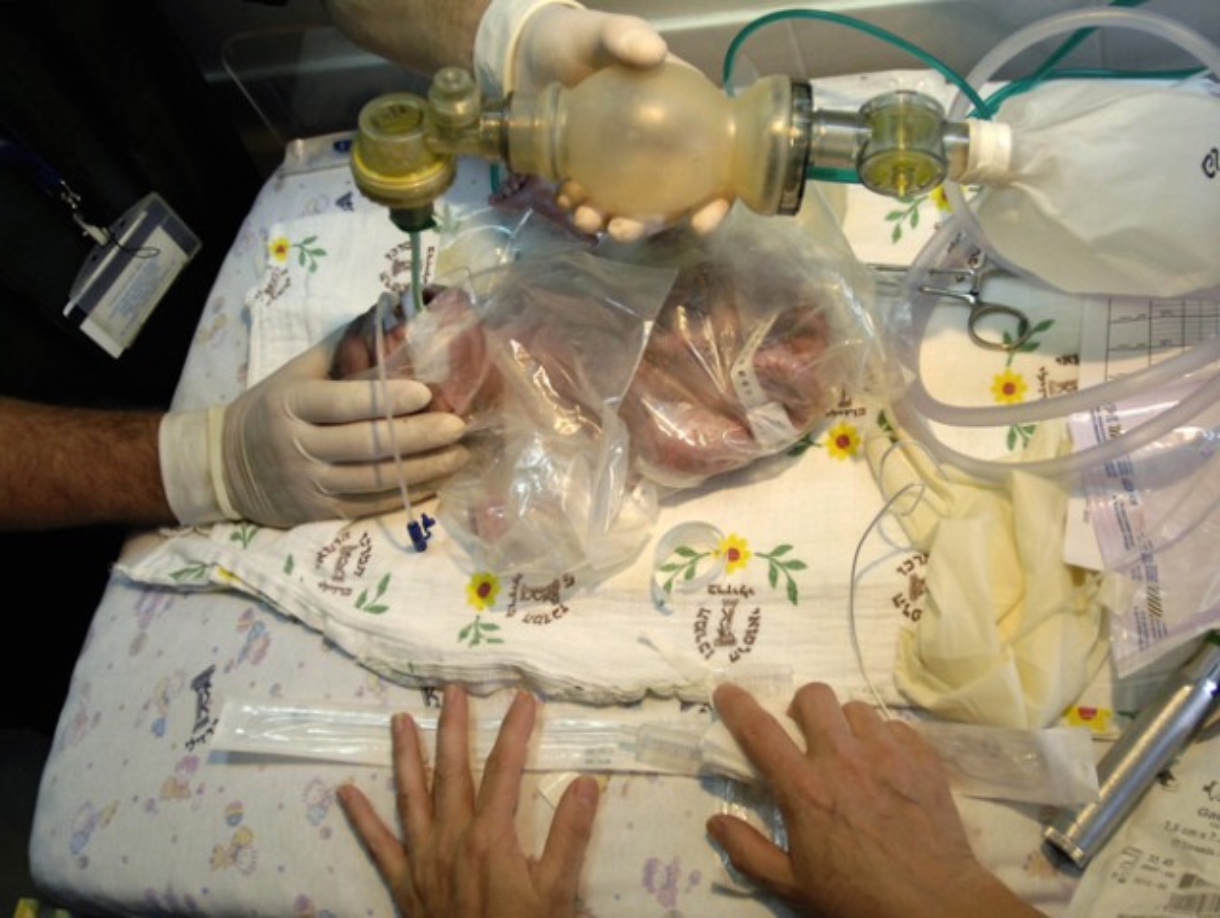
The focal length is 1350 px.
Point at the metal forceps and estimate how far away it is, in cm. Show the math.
Location: (980, 305)
Endpoints: (941, 268), (1020, 345)
Apparent span = √((1020 - 941)² + (345 - 268)²) = 110 px
Actual span ≈ 6.2 cm
Depth = focal length × actual span / apparent span = 1350 × 6.2 / 110 = 76.1 cm
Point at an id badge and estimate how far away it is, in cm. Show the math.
Location: (130, 274)
Endpoints: (90, 337), (171, 209)
Apparent span = √((171 - 90)² + (337 - 209)²) = 151 px
Actual span ≈ 10.4 cm
Depth = focal length × actual span / apparent span = 1350 × 10.4 / 151 = 93.0 cm
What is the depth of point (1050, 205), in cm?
65.3
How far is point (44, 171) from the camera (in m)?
0.846
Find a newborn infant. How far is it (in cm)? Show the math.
Location: (668, 393)
Endpoints: (339, 347), (836, 393)
Apparent span = √((836 - 339)² + (393 - 347)²) = 499 px
Actual span ≈ 26.5 cm
Depth = focal length × actual span / apparent span = 1350 × 26.5 / 499 = 71.7 cm
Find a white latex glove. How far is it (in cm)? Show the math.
Location: (306, 448)
Endpoints: (161, 467), (463, 429)
Apparent span = √((463 - 161)² + (467 - 429)²) = 304 px
Actual span ≈ 16.8 cm
Depth = focal length × actual span / apparent span = 1350 × 16.8 / 304 = 74.6 cm
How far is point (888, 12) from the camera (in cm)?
88.4
